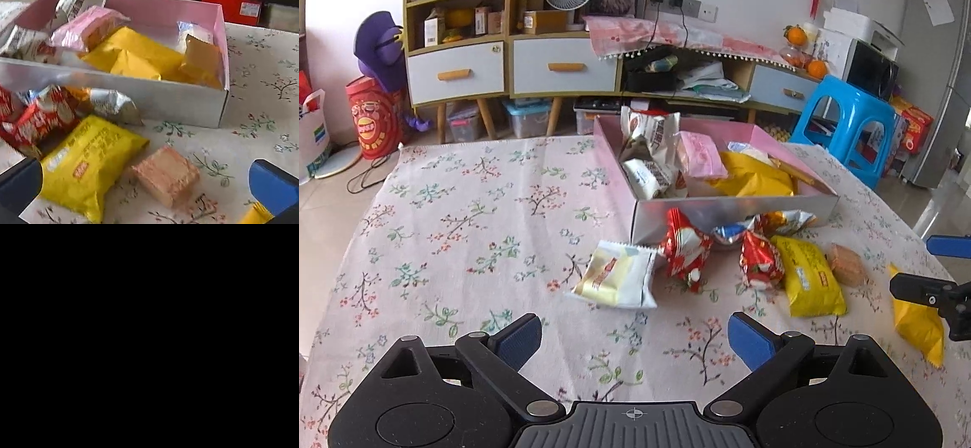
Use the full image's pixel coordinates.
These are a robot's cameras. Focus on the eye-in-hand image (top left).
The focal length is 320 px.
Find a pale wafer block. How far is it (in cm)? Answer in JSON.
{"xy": [167, 174], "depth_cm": 22.6}
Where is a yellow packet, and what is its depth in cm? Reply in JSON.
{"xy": [90, 166], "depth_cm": 22.4}
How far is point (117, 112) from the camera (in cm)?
26.6
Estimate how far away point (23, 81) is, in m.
0.298
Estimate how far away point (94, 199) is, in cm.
21.0
